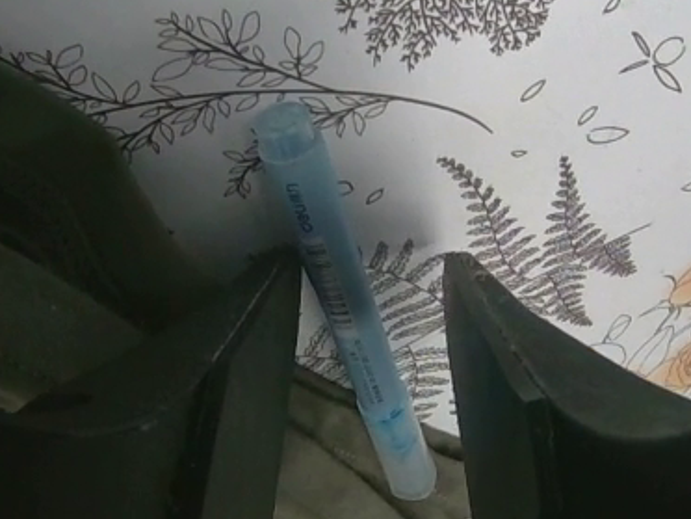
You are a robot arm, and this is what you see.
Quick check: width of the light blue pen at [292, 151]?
About 0.010 meters
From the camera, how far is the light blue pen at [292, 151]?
About 0.130 meters
